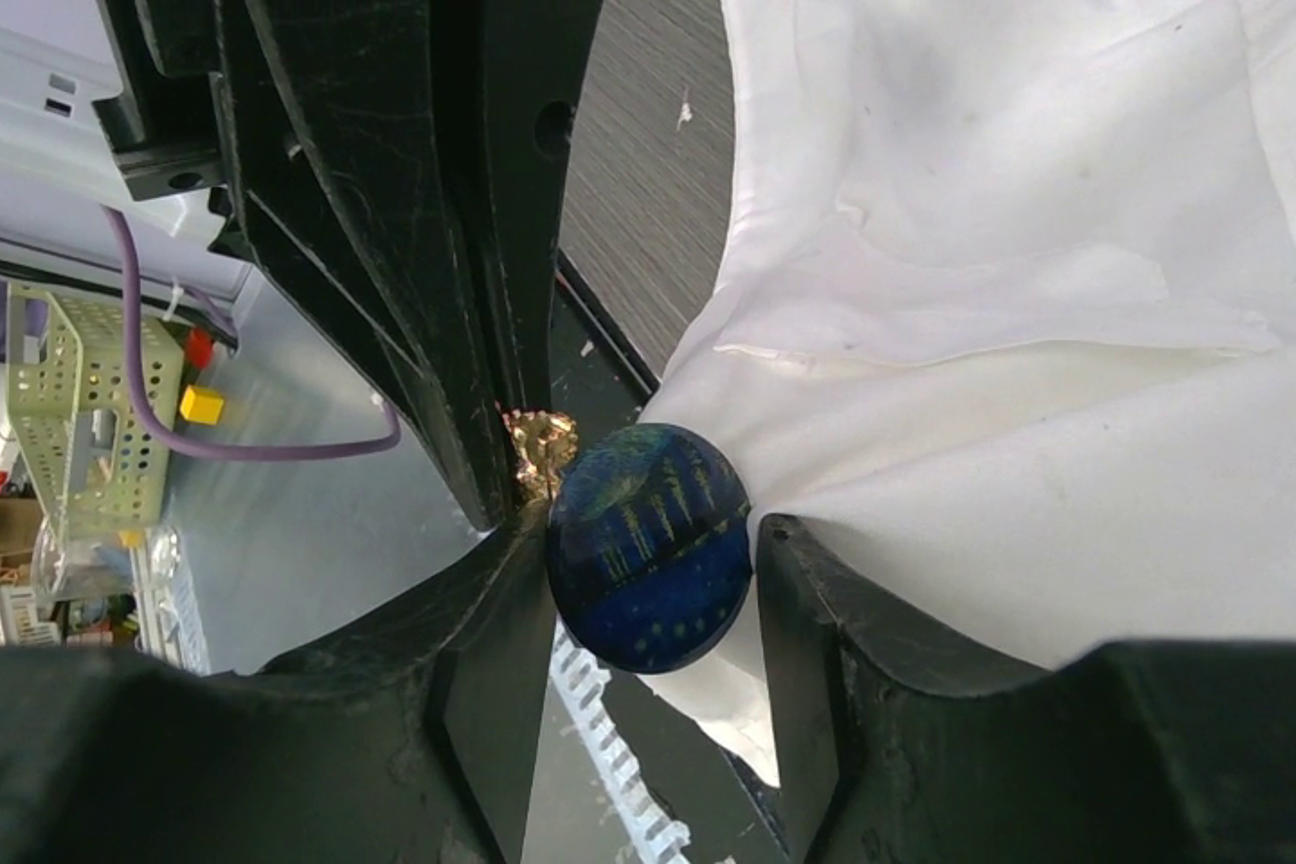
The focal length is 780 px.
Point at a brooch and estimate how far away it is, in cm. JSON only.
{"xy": [650, 546], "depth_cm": 12.9}
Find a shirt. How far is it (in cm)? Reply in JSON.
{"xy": [1073, 450], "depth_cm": 13.9}
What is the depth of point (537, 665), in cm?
12.1
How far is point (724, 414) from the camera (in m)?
0.154
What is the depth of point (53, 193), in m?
0.604
